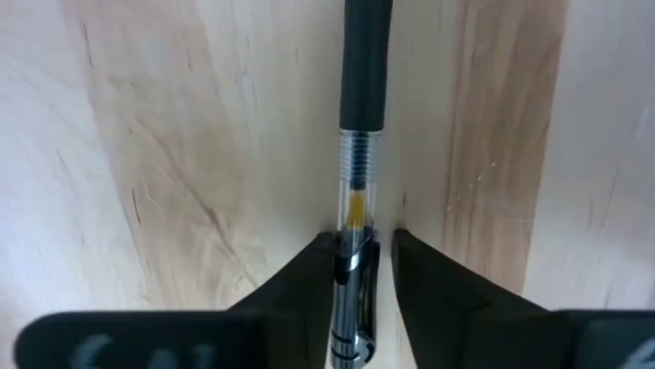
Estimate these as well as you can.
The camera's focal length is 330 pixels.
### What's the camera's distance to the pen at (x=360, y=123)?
Around 78 mm.

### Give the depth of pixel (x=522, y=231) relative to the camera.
94 mm, roughly.

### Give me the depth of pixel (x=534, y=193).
89 mm, roughly.

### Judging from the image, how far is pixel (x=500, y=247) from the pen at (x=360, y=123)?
That's roughly 56 mm.

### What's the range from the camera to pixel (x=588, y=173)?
It's 87 mm away.

